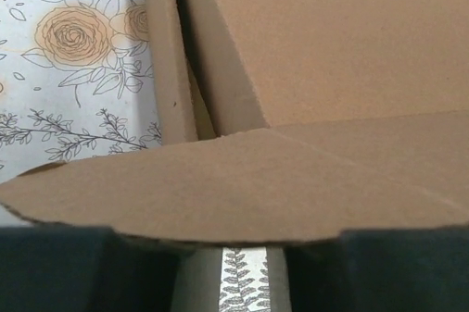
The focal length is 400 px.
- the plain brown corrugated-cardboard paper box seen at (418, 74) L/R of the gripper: right
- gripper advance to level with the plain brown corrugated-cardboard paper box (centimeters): 2.1
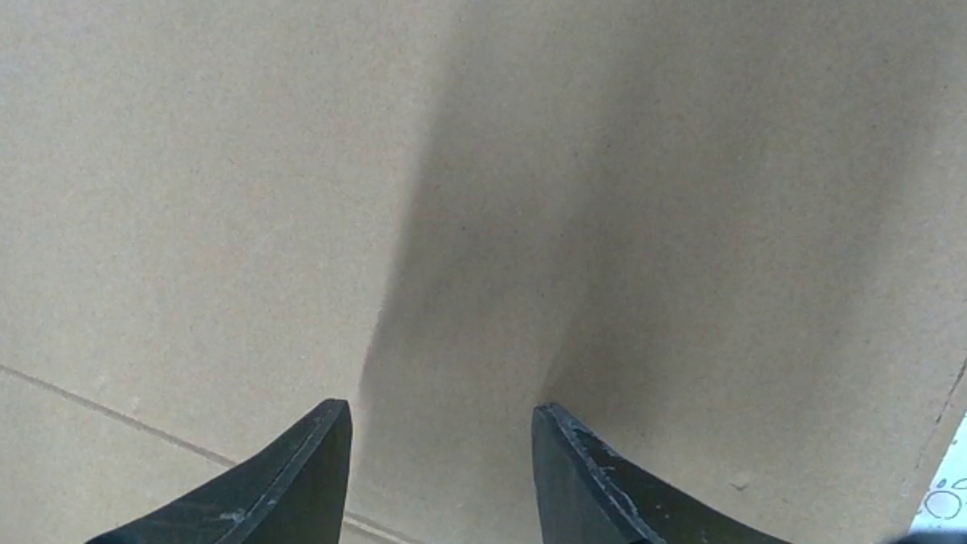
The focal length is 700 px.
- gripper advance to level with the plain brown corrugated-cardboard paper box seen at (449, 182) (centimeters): 4.4
